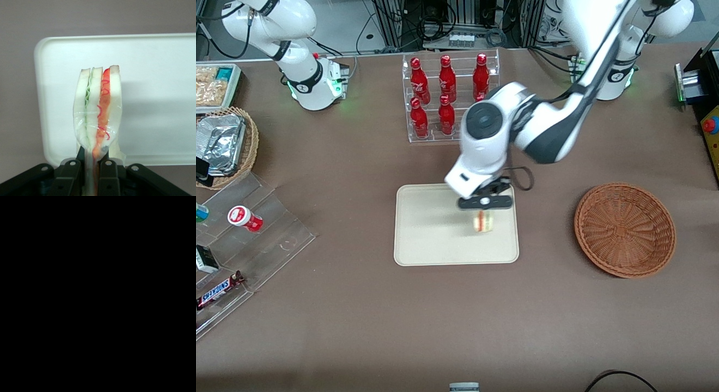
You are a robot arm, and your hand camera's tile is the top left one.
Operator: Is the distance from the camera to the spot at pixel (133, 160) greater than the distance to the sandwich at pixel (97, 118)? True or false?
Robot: True.
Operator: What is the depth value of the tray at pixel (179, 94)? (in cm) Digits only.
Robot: 31
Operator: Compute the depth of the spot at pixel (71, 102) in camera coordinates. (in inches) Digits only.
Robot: 13
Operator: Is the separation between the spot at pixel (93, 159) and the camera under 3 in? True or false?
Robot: False.
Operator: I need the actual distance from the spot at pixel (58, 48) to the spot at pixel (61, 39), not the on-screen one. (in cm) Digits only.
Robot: 2
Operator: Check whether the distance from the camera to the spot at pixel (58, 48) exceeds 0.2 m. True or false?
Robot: True.
